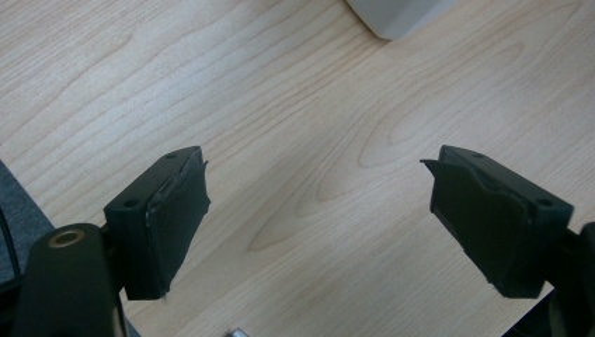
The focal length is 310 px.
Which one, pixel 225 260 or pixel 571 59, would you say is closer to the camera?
pixel 225 260

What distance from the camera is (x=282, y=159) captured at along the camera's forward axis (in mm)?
169

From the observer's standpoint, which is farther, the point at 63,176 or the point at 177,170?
the point at 63,176

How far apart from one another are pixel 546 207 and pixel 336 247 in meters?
0.116

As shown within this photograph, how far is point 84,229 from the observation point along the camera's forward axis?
7.2cm

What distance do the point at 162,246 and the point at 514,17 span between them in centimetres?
23.2

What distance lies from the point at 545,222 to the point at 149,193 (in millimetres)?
93

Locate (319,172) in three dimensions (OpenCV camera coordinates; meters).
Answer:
(0.012, 0.002, 0.171)

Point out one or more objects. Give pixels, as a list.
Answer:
- bin [400, 14]

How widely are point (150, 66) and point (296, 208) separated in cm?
11.0

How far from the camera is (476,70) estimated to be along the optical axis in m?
0.184

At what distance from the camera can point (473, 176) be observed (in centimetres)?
8.5

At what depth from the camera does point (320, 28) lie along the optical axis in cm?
17.4

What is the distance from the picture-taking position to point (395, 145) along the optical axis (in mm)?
177

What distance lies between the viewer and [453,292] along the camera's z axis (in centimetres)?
17.8

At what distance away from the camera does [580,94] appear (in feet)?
0.626

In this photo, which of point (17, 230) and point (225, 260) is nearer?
point (225, 260)

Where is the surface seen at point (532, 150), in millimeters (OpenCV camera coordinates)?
(145, -11, 186)
